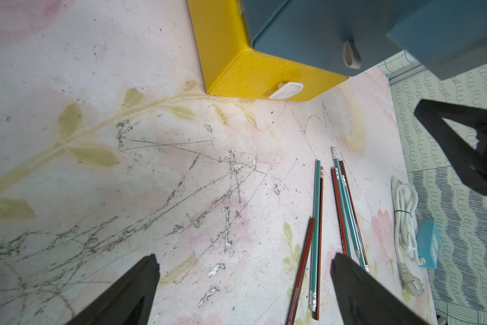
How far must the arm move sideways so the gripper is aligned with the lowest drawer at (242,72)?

left: 0.3cm

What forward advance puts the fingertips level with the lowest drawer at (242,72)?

12.5cm

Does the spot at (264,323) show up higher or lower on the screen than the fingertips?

lower

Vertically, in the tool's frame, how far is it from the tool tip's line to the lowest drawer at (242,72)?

up: 7.9cm

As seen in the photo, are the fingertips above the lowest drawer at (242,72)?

no

